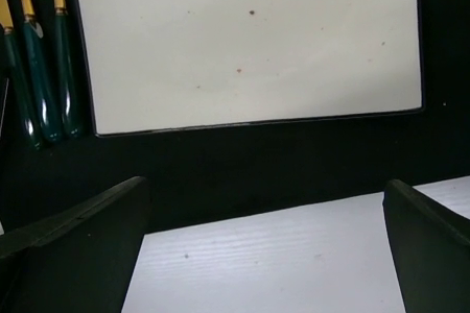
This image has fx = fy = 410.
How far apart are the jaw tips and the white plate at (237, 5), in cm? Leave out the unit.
15.0
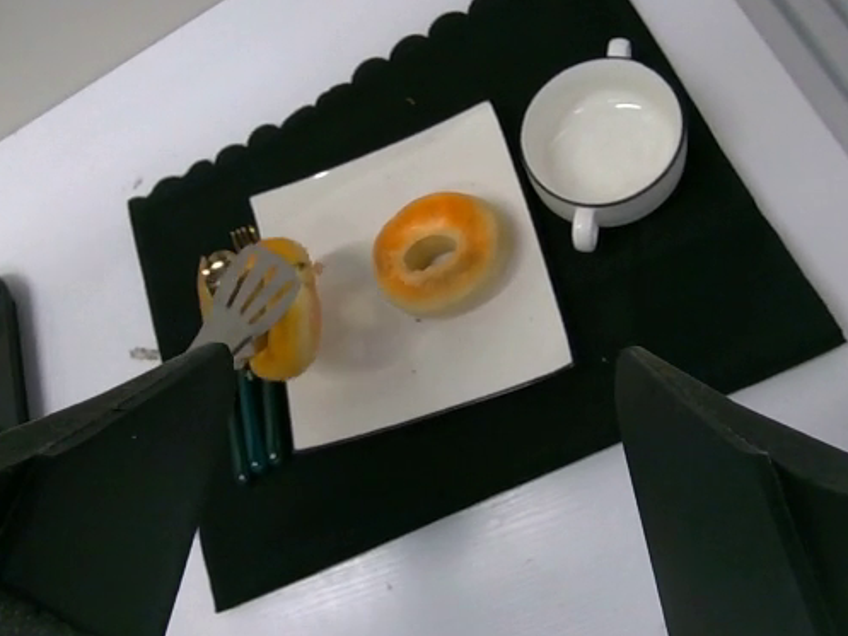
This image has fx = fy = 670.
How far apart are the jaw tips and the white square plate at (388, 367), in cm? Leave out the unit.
33.9
